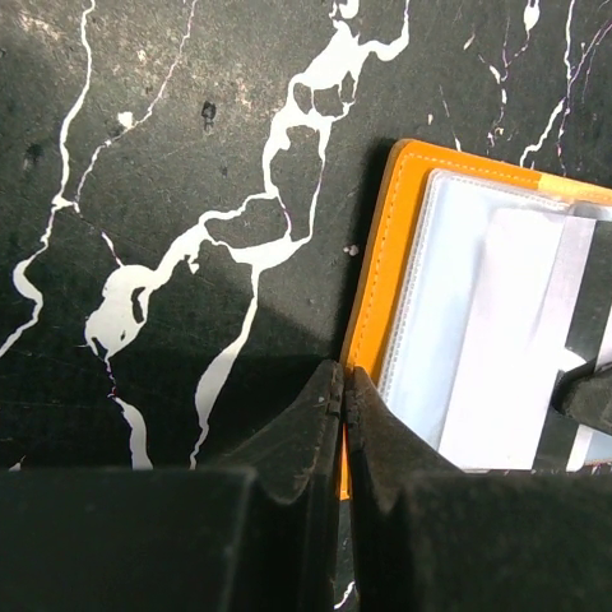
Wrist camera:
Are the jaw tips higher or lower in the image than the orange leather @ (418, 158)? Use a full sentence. In the image, the jaw tips appear lower than the orange leather @ (418, 158).
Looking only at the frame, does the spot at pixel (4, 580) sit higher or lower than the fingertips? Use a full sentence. The spot at pixel (4, 580) is lower in the frame.
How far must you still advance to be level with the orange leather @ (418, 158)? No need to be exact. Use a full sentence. Looking down the gripper's axis, the fingertips are behind the orange leather @ (418, 158) by 3cm.
